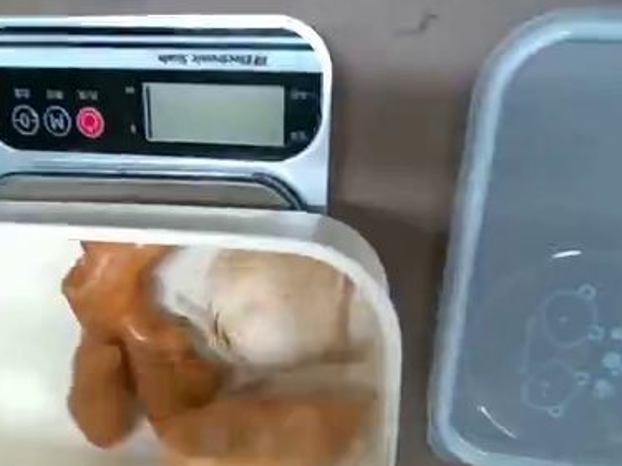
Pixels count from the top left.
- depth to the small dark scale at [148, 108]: 0.248 m
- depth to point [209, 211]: 0.224 m
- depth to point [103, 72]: 0.247 m
